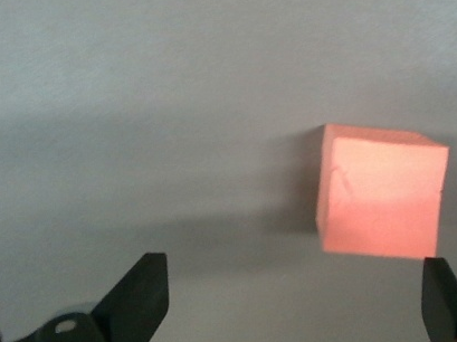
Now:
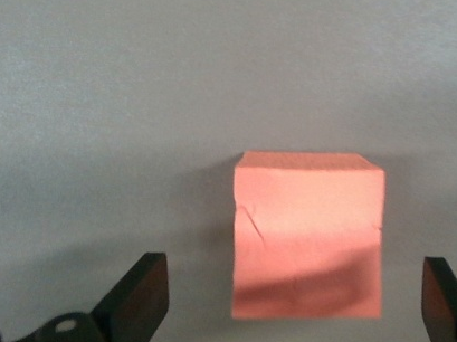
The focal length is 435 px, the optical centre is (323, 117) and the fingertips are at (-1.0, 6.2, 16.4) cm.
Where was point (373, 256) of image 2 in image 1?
[434, 214]
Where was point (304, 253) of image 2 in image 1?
[381, 207]
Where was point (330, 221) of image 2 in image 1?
[403, 184]
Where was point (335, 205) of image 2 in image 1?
[408, 172]
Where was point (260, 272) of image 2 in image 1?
[346, 219]
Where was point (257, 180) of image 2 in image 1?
[348, 148]
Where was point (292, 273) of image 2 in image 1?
[371, 222]
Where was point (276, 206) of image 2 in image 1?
[362, 169]
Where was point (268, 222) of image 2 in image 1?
[354, 182]
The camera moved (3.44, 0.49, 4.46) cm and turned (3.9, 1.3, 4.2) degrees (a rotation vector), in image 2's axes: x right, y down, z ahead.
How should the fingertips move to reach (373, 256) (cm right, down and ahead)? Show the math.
Match in image 1: (434, 214)
Lens distortion: small
Without the rotation = (434, 214) rotated by (-3.9, -1.3, -4.2) degrees = (433, 237)
Shift in x = 433 - 373 = 60 px
Pixels from centre = 433 - 323 = 110 px
Depth = (focal length * move right - pixels from centre * move ahead) / shift = (435 * 3.44 - 110 * 4.46) / 60 = (1496.4 - 490.6) / 60 = 1005.8 / 60 = 16.8 cm
Right of the camera = (x - centre x) * depth / focal length = (373 - 323) * 16.8 / 435 = 1.9 cm
Down from the camera = (y - centre y) * depth / focal length = (256 - 117) * 16.8 / 435 = 5.4 cm
From the fingertips = (right, down, depth) - fingertips = (1.9, 5.4, 16.8) - (-1.0, 6.2, 16.4) = (2.9, -0.8, 0.4) cm
Would closing now pinch that exact spot? maybe
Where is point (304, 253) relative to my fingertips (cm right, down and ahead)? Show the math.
Match in image 1: (381, 207)
Lens distortion: small
Without the rotation = (381, 207) rotated by (-3.9, -1.3, -4.2) degrees = (379, 234)
Shift in x = 379 - 304 = 75 px
Pixels from centre = 379 - 323 = 56 px
Depth = (focal length * move right - pixels from centre * move ahead) / shift = (435 * 3.44 - 56 * 4.46) / 75 = (1496.4 - 249.76) / 75 = 1246.64 / 75 = 16.6 cm
Right of the camera = (x - centre x) * depth / focal length = (304 - 323) * 16.6 / 435 = -0.7 cm
Down from the camera = (y - centre y) * depth / focal length = (253 - 117) * 16.6 / 435 = 5.2 cm
From the fingertips = (right, down, depth) - fingertips = (-0.7, 5.2, 16.6) - (-1.0, 6.2, 16.4) = (0.3, -1.0, 0.2) cm
Would closing now pinch that exact spot? yes
